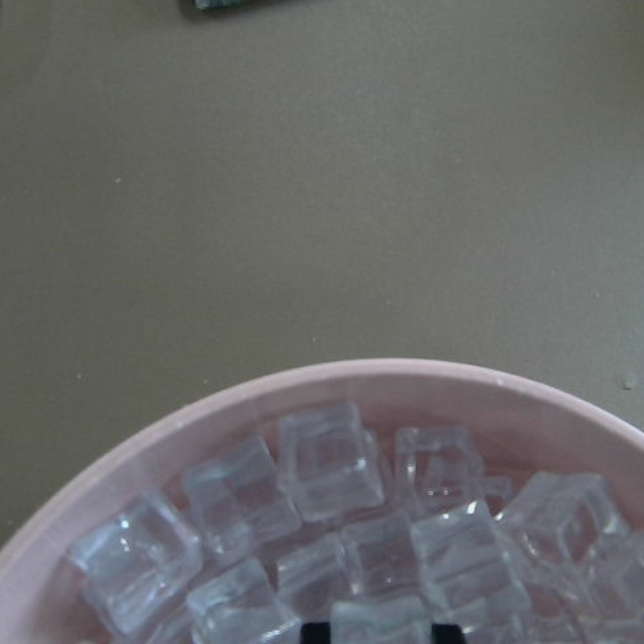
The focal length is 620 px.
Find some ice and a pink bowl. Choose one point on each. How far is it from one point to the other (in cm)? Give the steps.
Ice: pixel (140, 557), depth ≈ 14.9 cm
Pink bowl: pixel (527, 425), depth ≈ 15.1 cm
Gap across the image ≈ 9.9 cm
Depth gap = 15.1 - 14.9 = 0.2 cm
Distance = √(gap across the image² + depth gap²) = √(9.9² + 0.2²) = 9.9 cm
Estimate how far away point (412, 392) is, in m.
0.15
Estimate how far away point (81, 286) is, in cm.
23.0
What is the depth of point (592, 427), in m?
0.14
